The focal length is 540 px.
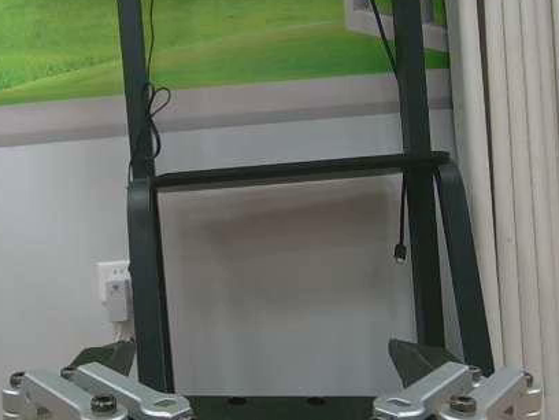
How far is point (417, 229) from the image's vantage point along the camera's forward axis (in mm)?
1035

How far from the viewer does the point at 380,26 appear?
1112 millimetres

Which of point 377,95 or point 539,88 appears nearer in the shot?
point 539,88

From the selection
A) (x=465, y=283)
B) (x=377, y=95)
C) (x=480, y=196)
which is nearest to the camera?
(x=465, y=283)

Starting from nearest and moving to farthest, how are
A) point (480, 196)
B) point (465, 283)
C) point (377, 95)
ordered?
point (465, 283)
point (480, 196)
point (377, 95)

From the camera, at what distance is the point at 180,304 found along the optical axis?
1.088 m

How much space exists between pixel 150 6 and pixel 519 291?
90.2 centimetres

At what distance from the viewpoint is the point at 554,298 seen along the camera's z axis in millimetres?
1028

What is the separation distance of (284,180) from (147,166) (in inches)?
9.61

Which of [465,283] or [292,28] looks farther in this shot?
[292,28]

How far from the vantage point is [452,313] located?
1064 millimetres

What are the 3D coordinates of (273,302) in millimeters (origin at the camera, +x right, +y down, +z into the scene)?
(-15, 192, 1109)

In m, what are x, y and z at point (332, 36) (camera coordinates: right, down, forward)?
(0.105, -0.354, 1.114)

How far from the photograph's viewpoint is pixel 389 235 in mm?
1135

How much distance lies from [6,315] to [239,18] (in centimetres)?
76.9

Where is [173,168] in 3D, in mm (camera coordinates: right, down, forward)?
(-218, -85, 1084)

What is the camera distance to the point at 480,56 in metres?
1.028

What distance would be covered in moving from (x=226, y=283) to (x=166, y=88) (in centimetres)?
41.3

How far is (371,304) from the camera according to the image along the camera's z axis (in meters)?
1.132

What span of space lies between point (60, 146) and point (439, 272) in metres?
0.781

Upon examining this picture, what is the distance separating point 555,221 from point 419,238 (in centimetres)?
24.9

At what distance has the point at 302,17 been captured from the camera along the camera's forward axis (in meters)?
1.106
